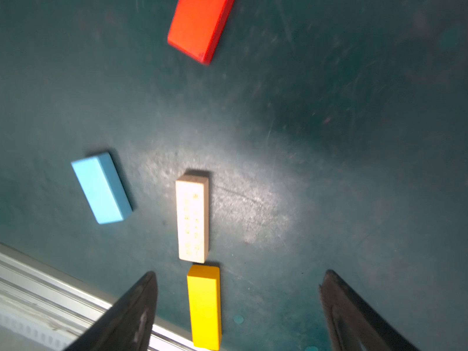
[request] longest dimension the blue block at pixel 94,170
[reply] ~6 centimeters
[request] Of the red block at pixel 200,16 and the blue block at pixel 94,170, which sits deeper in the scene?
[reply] the blue block
